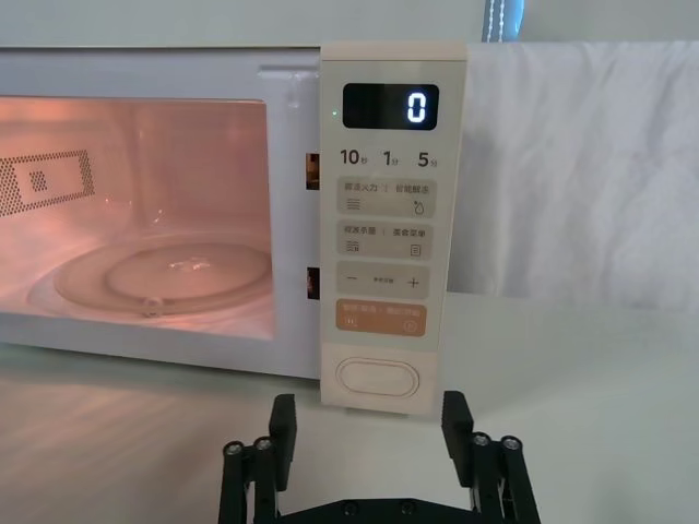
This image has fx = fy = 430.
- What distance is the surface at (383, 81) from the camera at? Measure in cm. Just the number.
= 23.3
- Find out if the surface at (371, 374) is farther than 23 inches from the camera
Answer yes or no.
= No.
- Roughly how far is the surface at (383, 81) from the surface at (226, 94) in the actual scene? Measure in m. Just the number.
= 0.091
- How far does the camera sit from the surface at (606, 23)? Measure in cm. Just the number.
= 66.0
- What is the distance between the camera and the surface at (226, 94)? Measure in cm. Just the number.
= 24.7
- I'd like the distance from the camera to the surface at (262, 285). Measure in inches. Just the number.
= 16.4
